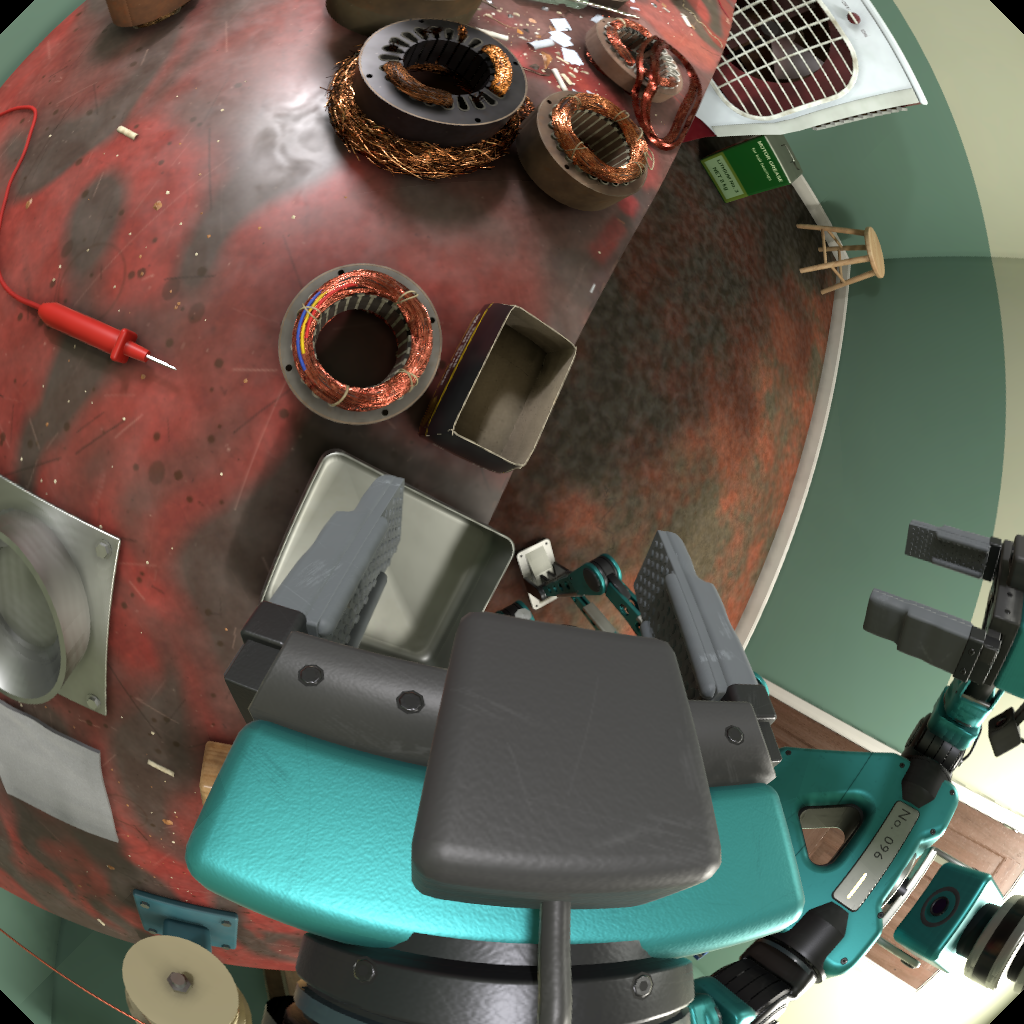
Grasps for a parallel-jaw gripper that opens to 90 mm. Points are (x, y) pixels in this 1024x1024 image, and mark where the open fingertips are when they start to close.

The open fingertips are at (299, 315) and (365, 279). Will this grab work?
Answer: No

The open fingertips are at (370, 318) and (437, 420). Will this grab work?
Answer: No

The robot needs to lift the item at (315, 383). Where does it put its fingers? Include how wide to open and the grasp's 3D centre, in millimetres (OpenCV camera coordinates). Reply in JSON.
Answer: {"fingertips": [[310, 271], [356, 323]], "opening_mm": 47, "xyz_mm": [-110, -133, 221]}

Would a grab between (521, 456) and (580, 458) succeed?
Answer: No

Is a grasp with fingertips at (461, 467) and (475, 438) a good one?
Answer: Yes

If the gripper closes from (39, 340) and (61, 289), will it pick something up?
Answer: No

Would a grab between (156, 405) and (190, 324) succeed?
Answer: No

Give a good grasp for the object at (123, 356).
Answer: [[93, 363], [115, 310]]

